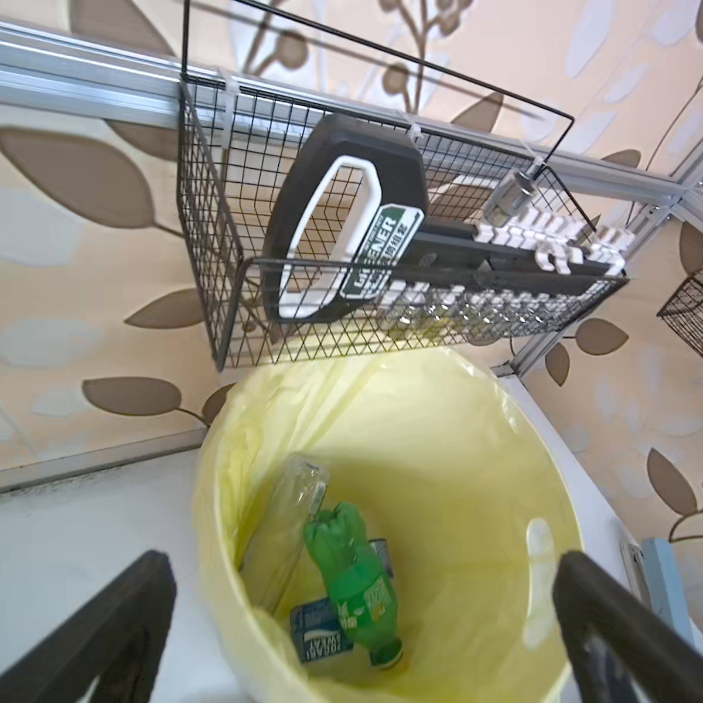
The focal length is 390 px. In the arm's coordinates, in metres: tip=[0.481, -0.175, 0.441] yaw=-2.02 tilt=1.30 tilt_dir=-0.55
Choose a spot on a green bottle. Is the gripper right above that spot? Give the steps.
Green bottle: pixel (361, 591)
Going straight down, the gripper lands at: (268, 681)
Offset right in the picture ≈ 0.105 m
Offset up in the picture ≈ 0.094 m
Picture right, in the arm's axes = (cos(yaw), sin(yaw)) = (cos(-2.02), sin(-2.02)) = (-0.434, -0.901)
Picture up, in the arm's axes = (-sin(yaw), cos(yaw)) = (0.901, -0.434)
Move = offset right × picture right + offset up × picture up = 0.105 × (-0.434, -0.901) + 0.094 × (0.901, -0.434) = (0.039, -0.135) m
Target = tip + move = (0.481, -0.175) + (0.039, -0.135) = (0.520, -0.310) m
Length of the move = √(0.039² + (-0.135)²) = 0.141 m
Lined up (within 0.02 m)? 0.141 ≥ 0.02, so no
